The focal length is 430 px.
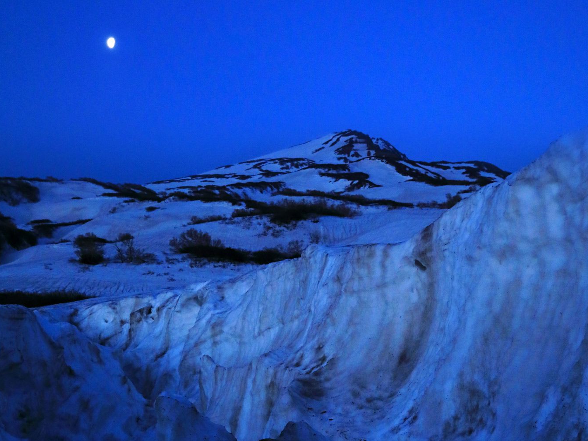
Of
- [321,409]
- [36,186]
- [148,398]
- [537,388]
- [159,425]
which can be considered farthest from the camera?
[36,186]

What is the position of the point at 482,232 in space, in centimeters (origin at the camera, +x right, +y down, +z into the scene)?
(143, 9, 323)

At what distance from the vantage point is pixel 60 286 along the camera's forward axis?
12684mm

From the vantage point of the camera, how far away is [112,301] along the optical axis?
901 centimetres

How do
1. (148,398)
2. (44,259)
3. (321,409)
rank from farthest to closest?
(44,259) > (148,398) > (321,409)

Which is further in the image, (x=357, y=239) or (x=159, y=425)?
(x=357, y=239)

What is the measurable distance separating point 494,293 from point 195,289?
21.2 ft

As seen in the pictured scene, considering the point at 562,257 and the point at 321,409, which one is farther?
the point at 321,409

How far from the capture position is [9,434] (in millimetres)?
2522

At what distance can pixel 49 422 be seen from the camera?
287 centimetres

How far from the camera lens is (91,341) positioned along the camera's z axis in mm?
4362

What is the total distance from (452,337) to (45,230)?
82.4ft

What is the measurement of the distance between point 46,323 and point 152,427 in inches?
50.4

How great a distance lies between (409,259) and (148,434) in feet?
8.82

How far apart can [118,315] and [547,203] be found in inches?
325

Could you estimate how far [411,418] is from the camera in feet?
10.2

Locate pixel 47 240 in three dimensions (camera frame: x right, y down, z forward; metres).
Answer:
(-12.83, 1.02, 22.99)

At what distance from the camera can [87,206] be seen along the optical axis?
30066 millimetres

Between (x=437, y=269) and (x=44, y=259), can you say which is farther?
(x=44, y=259)

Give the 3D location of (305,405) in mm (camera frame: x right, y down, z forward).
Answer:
(99, 1645, 3848)

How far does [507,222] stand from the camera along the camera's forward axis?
3.00 meters

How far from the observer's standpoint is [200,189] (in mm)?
34925

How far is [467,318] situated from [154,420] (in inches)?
101
